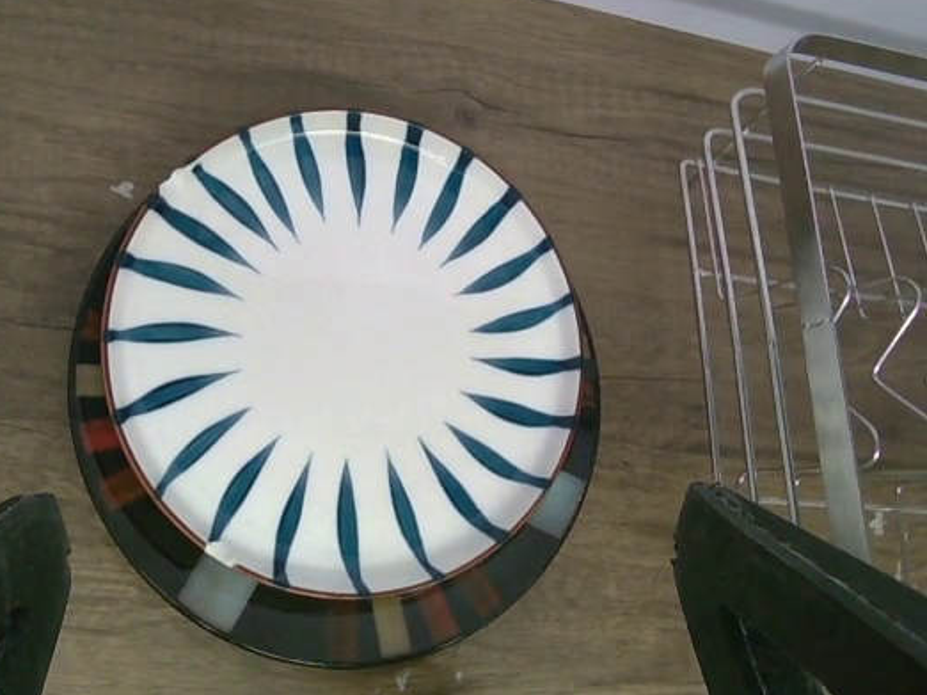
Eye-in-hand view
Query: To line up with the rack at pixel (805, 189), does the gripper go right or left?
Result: right
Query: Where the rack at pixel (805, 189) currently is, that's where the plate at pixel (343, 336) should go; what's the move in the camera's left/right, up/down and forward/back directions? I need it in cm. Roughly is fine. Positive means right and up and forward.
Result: 18, 6, -3
